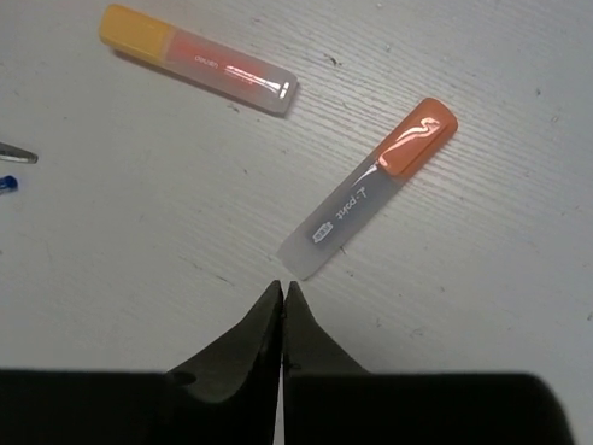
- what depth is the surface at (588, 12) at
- 23.8 cm
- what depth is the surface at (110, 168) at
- 28.7 cm
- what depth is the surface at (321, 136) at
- 26.3 cm
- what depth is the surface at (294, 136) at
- 26.6 cm
